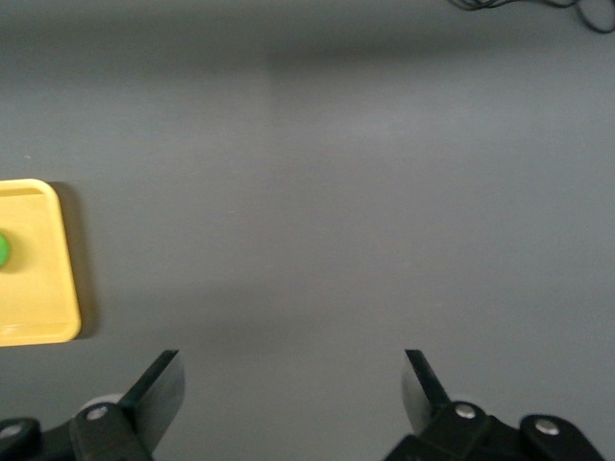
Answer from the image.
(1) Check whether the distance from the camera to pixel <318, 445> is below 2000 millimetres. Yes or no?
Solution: Yes
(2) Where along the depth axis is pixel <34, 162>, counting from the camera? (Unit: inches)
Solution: 23.1 inches
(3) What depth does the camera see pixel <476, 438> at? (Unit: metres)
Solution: 0.093 metres
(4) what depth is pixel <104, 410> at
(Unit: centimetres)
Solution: 10.7 centimetres
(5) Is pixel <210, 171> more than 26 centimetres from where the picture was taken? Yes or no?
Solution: Yes
